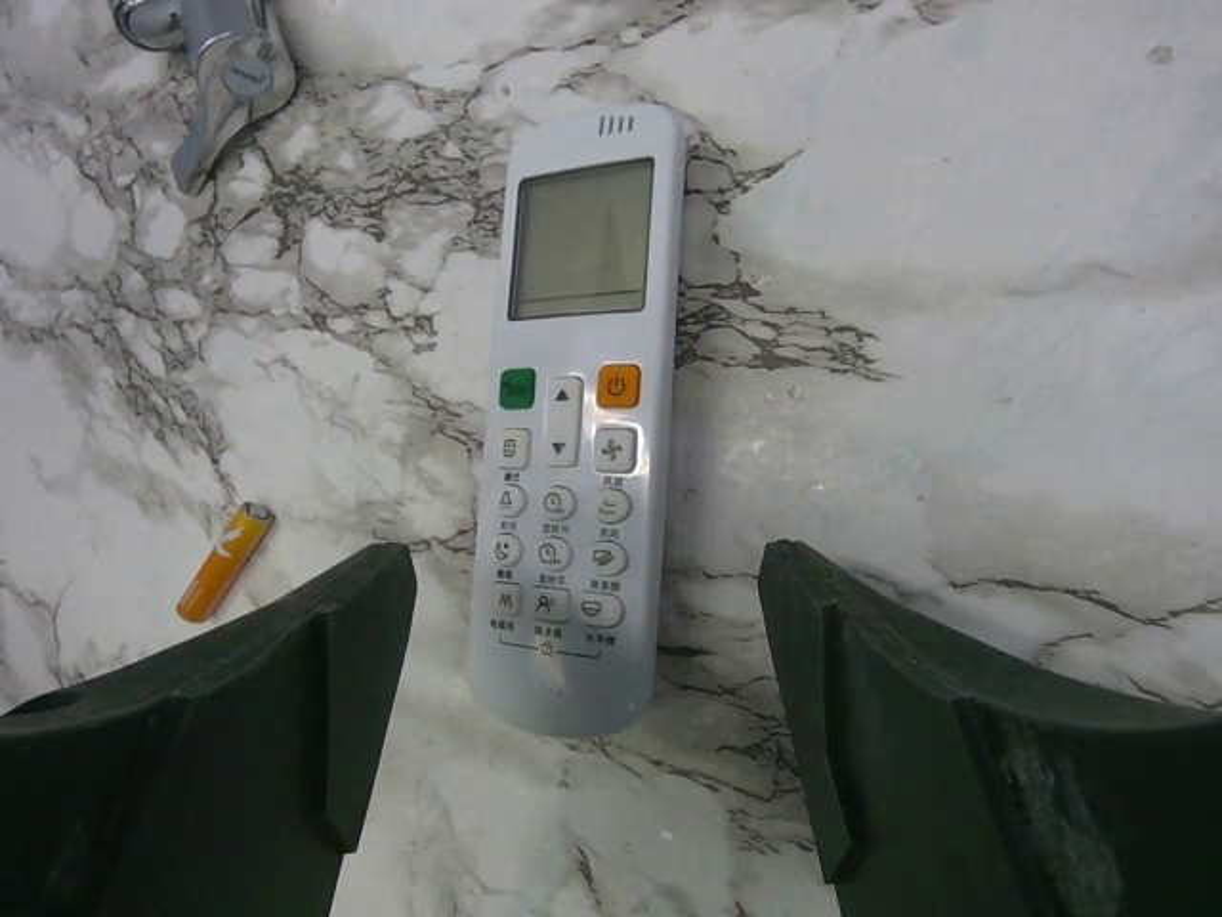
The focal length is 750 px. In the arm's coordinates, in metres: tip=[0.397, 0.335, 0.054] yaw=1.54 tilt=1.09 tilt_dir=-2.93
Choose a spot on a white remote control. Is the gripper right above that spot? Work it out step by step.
White remote control: pixel (562, 650)
Where the gripper would land: (617, 563)
Offset right in the picture ≈ -0.014 m
Offset up in the picture ≈ -0.018 m
Picture right, in the arm's axes = (cos(yaw), sin(yaw)) = (cos(1.54), sin(1.54)) = (0.031, 1.000)
Picture up, in the arm's axes = (-sin(yaw), cos(yaw)) = (-1.000, 0.031)
Move = offset right × picture right + offset up × picture up = -0.014 × (0.031, 1.000) + (-0.018) × (-1.000, 0.031) = (0.018, -0.015) m
Goal = tip + move = (0.397, 0.335) + (0.018, -0.015) = (0.415, 0.320) m
Length of the move = √(0.018² + (-0.015)²) = 0.023 m
Lined up (within 0.02 m)? 0.023 ≥ 0.02, so no
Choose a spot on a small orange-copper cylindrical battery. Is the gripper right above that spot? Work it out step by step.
Small orange-copper cylindrical battery: pixel (252, 520)
Where the gripper would land: (617, 563)
Offset right in the picture ≈ -0.128 m
Offset up in the picture ≈ 0.016 m
Picture right, in the arm's axes = (cos(yaw), sin(yaw)) = (cos(1.54), sin(1.54)) = (0.031, 1.000)
Picture up, in the arm's axes = (-sin(yaw), cos(yaw)) = (-1.000, 0.031)
Move = offset right × picture right + offset up × picture up = -0.128 × (0.031, 1.000) + 0.016 × (-1.000, 0.031) = (-0.020, -0.128) m
Goal = tip + move = (0.397, 0.335) + (-0.020, -0.128) = (0.377, 0.207) m
Length of the move = √((-0.020)² + (-0.128)²) = 0.130 m
Lined up (within 0.02 m)? 0.130 ≥ 0.02, so no
